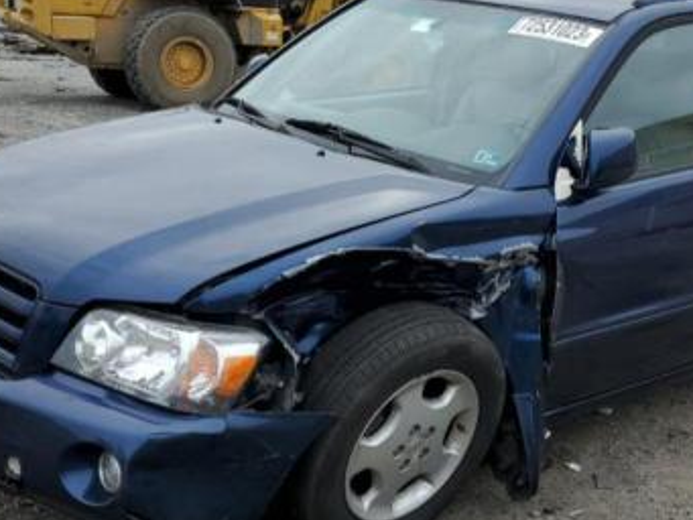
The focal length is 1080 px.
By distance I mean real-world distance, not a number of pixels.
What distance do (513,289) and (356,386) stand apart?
65cm

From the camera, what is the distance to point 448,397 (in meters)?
3.12

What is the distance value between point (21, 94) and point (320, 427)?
41.7ft

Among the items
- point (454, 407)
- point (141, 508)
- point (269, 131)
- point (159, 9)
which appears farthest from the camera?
point (159, 9)

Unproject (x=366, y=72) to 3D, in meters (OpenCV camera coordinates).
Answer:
(0.08, -0.70, 4.03)

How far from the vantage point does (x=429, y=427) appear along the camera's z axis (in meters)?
3.13

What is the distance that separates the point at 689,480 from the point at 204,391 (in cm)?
206

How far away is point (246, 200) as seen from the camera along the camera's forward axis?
301cm

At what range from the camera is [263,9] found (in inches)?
540

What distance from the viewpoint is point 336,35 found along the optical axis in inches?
171

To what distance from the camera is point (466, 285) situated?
312 centimetres

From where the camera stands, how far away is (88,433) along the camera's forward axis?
258cm

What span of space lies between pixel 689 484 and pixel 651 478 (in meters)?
0.14

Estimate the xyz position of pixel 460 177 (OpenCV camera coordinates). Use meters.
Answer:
(0.35, -0.25, 3.28)

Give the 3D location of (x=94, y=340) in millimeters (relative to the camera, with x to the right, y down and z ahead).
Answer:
(-613, 196, 2693)

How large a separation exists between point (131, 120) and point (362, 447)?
1.72 m

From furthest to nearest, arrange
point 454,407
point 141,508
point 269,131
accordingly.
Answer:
point 269,131, point 454,407, point 141,508

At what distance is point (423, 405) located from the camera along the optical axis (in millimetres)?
3080

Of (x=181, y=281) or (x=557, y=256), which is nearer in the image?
(x=181, y=281)

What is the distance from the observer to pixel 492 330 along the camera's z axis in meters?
3.20

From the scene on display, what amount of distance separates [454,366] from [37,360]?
1.10 meters

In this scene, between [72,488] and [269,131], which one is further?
[269,131]

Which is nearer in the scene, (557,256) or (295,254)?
(295,254)
